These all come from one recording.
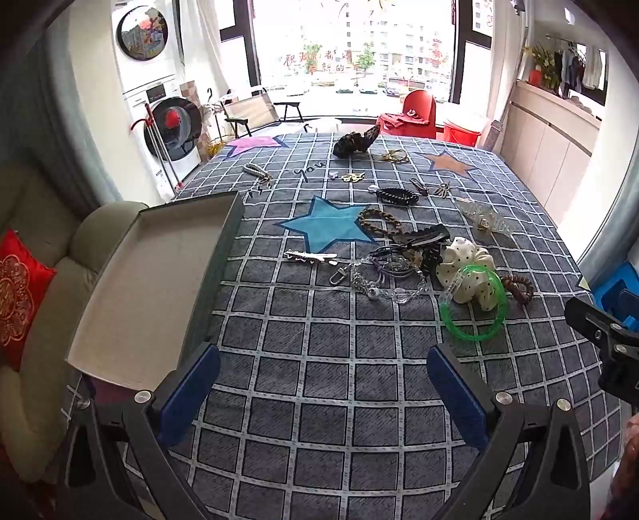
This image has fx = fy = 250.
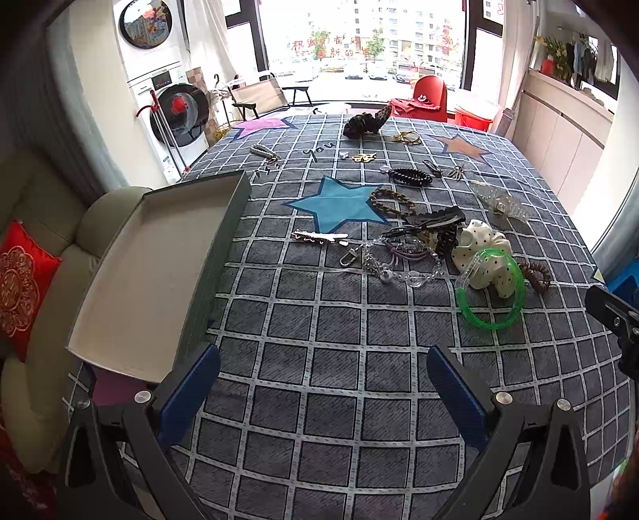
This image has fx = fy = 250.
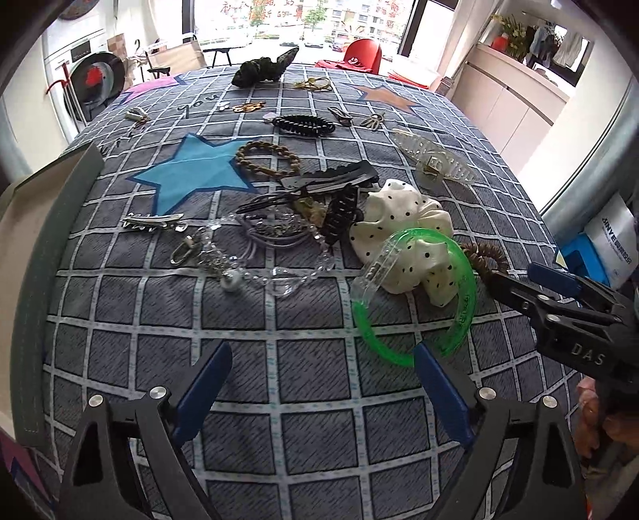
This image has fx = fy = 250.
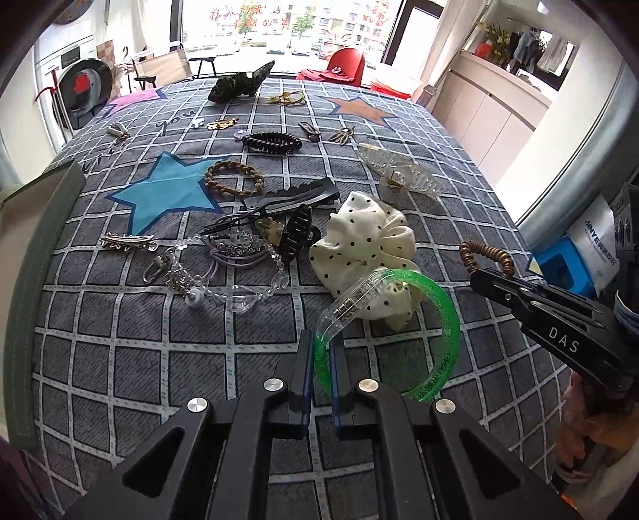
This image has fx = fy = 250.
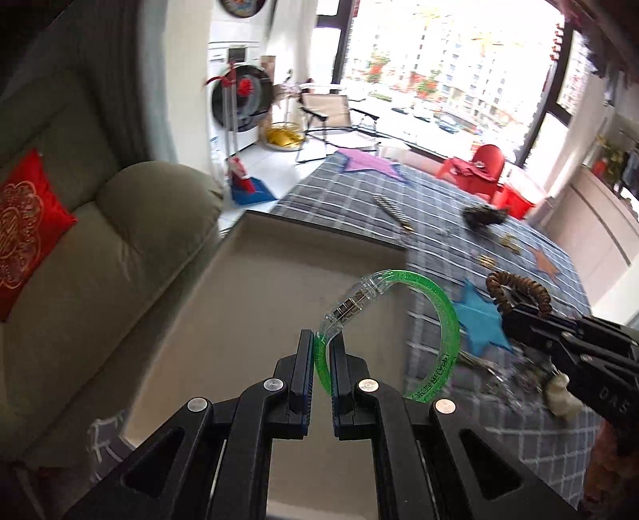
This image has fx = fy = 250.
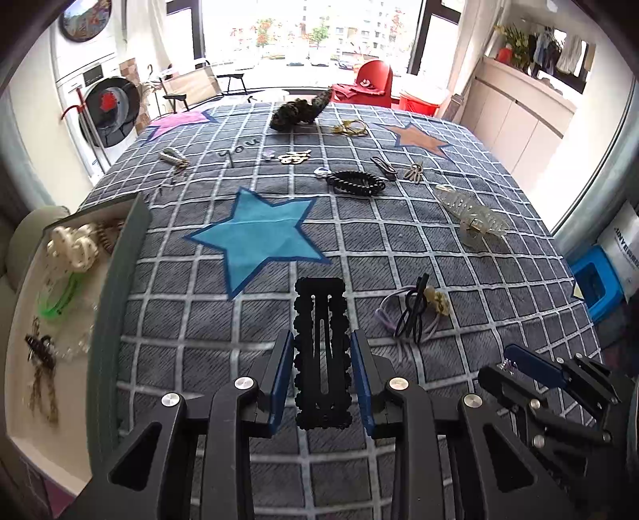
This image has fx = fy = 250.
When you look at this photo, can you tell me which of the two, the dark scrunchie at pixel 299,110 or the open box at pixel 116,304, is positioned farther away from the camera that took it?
When the dark scrunchie at pixel 299,110 and the open box at pixel 116,304 are compared by camera distance, the farther is the dark scrunchie.

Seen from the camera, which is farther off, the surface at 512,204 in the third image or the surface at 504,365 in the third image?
Out of the surface at 512,204 in the third image and the surface at 504,365 in the third image, the one further from the camera is the surface at 512,204 in the third image.

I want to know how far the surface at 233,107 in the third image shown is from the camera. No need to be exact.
The picture puts the surface at 233,107 in the third image shown at a depth of 249 mm.

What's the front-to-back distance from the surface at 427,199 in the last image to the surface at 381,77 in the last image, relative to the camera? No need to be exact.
The depth offset of the surface at 381,77 in the last image relative to the surface at 427,199 in the last image is 981 mm.

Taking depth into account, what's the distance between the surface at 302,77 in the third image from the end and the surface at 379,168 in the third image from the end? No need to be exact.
The distance of the surface at 302,77 in the third image from the end from the surface at 379,168 in the third image from the end is about 1548 mm.

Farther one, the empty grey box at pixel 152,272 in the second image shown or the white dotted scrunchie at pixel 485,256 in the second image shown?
Of the pair the empty grey box at pixel 152,272 in the second image shown and the white dotted scrunchie at pixel 485,256 in the second image shown, the one farther out is the empty grey box.

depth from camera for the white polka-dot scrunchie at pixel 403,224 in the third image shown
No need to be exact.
The white polka-dot scrunchie at pixel 403,224 in the third image shown has a depth from the camera of 137 mm.

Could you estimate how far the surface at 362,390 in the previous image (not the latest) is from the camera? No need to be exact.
As far as I can tell, the surface at 362,390 in the previous image (not the latest) is 77 mm from the camera.

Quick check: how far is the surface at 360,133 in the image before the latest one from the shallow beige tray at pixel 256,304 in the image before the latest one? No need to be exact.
Going straight from the surface at 360,133 in the image before the latest one to the shallow beige tray at pixel 256,304 in the image before the latest one covers 1728 mm.

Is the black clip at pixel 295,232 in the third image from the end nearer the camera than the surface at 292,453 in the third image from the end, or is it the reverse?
Of the black clip at pixel 295,232 in the third image from the end and the surface at 292,453 in the third image from the end, the lower depth value goes to the surface at 292,453 in the third image from the end.

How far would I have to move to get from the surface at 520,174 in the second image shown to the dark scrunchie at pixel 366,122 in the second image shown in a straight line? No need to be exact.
Going straight from the surface at 520,174 in the second image shown to the dark scrunchie at pixel 366,122 in the second image shown covers 341 mm.

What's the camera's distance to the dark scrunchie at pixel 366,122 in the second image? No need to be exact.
In camera coordinates, the dark scrunchie at pixel 366,122 in the second image has a depth of 412 mm.

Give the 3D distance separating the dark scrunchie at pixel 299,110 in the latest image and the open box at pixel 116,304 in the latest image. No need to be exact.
Straight-line distance, the dark scrunchie at pixel 299,110 in the latest image to the open box at pixel 116,304 in the latest image: 354 mm.

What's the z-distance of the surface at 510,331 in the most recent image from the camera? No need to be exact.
Measured from the camera, the surface at 510,331 in the most recent image is 178 mm away.

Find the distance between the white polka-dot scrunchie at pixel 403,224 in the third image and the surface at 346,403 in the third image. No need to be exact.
The vector from the white polka-dot scrunchie at pixel 403,224 in the third image to the surface at 346,403 in the third image has a length of 104 mm.

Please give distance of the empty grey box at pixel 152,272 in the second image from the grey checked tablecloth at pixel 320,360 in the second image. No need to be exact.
The empty grey box at pixel 152,272 in the second image and the grey checked tablecloth at pixel 320,360 in the second image are 237 mm apart.

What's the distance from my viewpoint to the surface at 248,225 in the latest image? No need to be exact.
The camera is separated from the surface at 248,225 in the latest image by 224 mm.

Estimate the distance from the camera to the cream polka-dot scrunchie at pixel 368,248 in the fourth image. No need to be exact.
As far as I can tell, the cream polka-dot scrunchie at pixel 368,248 in the fourth image is 147 mm from the camera.

